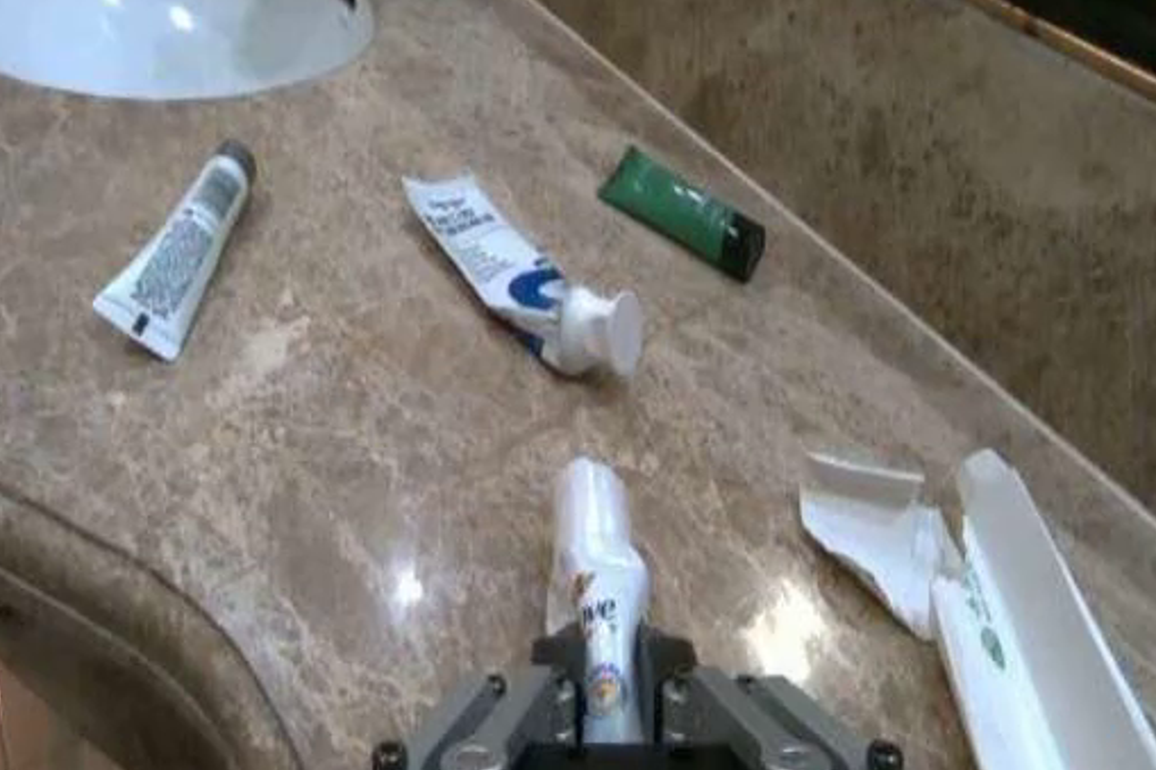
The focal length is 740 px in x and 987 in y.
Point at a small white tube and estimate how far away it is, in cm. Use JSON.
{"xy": [153, 298], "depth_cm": 31.9}
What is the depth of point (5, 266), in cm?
33.6
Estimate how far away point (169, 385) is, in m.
0.306
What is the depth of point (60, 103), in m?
0.427
